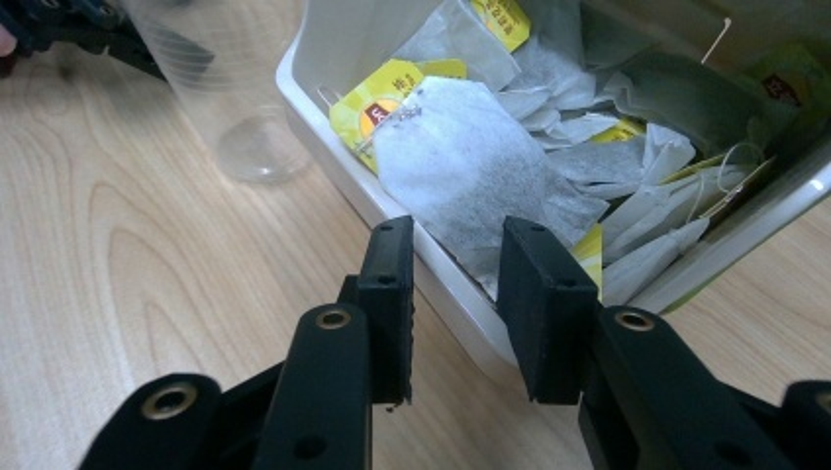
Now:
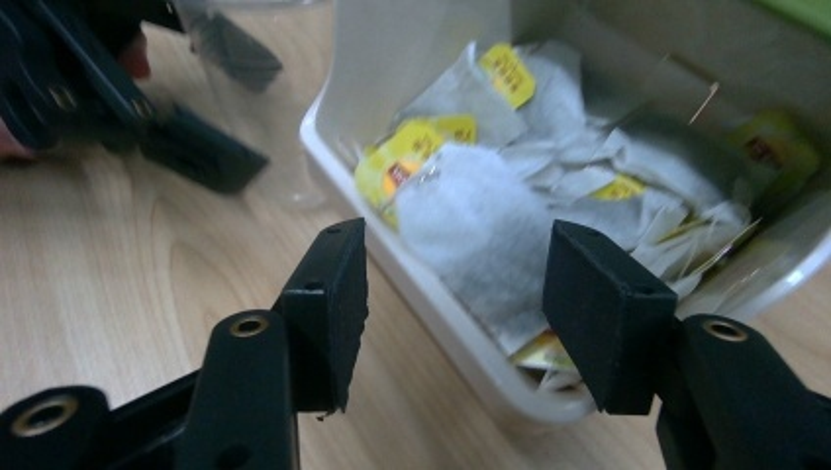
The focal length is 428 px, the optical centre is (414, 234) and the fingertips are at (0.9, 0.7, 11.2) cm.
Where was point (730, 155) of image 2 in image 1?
[744, 94]
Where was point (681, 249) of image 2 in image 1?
[687, 191]
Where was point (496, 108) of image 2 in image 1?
[488, 49]
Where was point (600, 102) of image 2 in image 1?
[601, 46]
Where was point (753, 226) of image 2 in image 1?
[765, 165]
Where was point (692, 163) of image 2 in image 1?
[702, 103]
